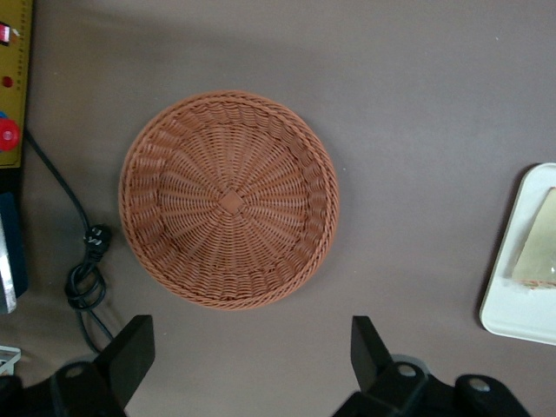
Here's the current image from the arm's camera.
**Suppose a toy car drives from the sandwich straight to the photo's left side. Does it have to cross the middle of the photo?**
yes

**Rotate the picture 90 degrees anticlockwise: which edge, top or bottom, is the sandwich now closer to?**
top

